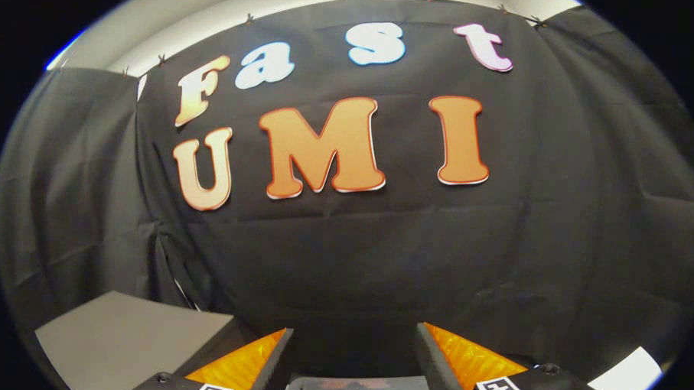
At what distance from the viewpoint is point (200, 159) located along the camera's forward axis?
0.884 meters

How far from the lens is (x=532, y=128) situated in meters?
0.649

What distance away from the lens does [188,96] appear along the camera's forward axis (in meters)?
0.896

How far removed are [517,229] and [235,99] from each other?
113.8cm

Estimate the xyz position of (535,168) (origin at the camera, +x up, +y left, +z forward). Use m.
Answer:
(0.130, -0.613, 0.651)

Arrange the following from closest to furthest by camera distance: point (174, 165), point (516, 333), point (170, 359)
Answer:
1. point (170, 359)
2. point (516, 333)
3. point (174, 165)

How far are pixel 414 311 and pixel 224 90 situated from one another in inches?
47.77

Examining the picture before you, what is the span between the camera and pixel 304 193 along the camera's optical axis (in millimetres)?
800

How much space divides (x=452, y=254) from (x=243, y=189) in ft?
2.464

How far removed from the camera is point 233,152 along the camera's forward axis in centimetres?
84.6

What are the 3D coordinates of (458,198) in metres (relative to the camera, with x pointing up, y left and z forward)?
(-0.003, -0.337, 0.708)

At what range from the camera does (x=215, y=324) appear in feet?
0.957

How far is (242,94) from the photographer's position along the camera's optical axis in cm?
83.9

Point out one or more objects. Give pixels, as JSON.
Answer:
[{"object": "paler strip", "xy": [355, 389]}]

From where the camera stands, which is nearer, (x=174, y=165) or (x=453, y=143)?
(x=453, y=143)

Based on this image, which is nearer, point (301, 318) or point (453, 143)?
point (453, 143)

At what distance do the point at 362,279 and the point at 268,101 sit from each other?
0.787m

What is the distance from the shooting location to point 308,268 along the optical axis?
0.819m
